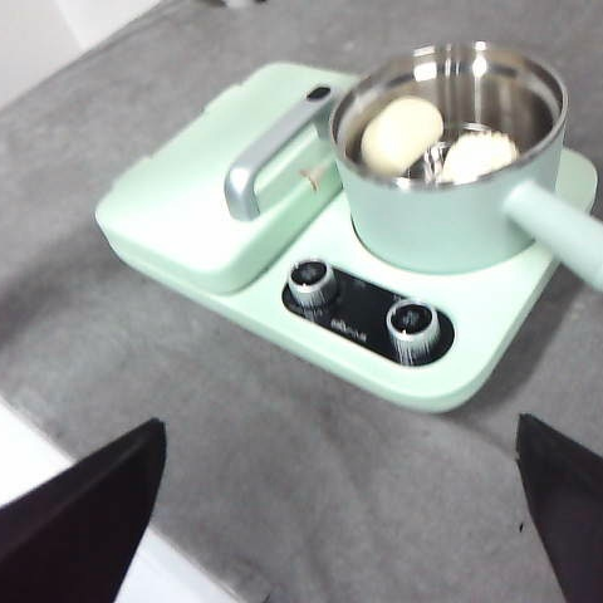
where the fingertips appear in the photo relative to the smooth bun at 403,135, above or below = below
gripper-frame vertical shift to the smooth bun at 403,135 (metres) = 0.035 up
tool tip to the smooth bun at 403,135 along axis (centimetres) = 32.0
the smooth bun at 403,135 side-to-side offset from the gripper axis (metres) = 0.045 right
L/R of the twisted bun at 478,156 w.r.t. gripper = right
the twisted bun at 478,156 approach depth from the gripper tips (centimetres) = 27.6
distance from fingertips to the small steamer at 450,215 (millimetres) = 255
